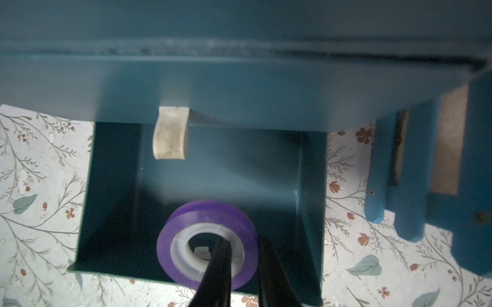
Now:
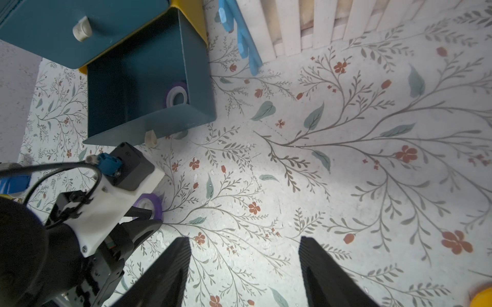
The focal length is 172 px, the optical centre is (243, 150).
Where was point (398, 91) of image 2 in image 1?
out of view
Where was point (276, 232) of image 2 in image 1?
out of view
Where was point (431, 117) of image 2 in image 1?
out of view
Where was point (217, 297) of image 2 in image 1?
out of view
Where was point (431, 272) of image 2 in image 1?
out of view
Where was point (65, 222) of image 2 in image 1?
moved
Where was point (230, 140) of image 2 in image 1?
hidden
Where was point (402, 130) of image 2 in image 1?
out of view
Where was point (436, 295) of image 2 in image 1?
out of view
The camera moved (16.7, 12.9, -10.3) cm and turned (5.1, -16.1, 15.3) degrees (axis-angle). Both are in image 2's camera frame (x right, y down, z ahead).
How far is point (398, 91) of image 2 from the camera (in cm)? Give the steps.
Match in image 1: out of view, so can't triangulate
Depth by eye ≈ 17.4 cm
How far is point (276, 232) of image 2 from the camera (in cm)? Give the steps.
Match in image 1: out of view, so can't triangulate
Depth by eye ≈ 20.2 cm
